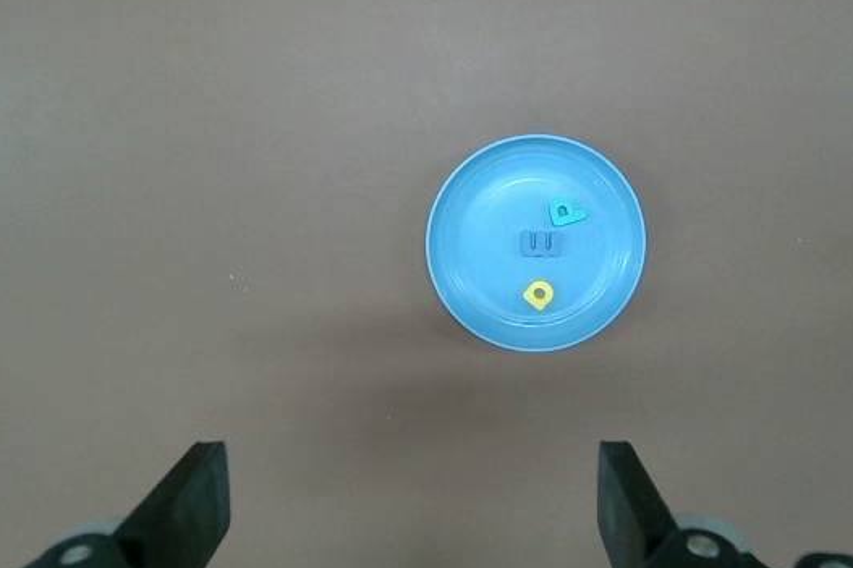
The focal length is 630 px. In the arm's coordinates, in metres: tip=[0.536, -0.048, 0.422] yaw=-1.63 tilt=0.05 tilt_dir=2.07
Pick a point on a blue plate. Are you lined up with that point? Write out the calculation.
Blue plate: at (534, 245)
Going straight down, the gripper lands at: (461, 235)
Error right in the picture ≈ 0.067 m
Error up in the picture ≈ -0.010 m
Picture right, in the arm's axes = (cos(yaw), sin(yaw)) = (cos(-1.63), sin(-1.63)) = (-0.059, -0.998)
Picture up, in the arm's axes = (-sin(yaw), cos(yaw)) = (0.998, -0.059)
Move = error right * picture right + error up * picture up = 0.067 * (-0.059, -0.998) + (-0.010) * (0.998, -0.059) = (-0.014, -0.066) m
Target = tip + move = (0.536, -0.048) + (-0.014, -0.066) = (0.522, -0.114) m
Distance to move = sqrt((-0.014)^2 + (-0.066)^2) = 0.067 m
Lined up (within 0.02 m)? 0.067 >= 0.02, so no
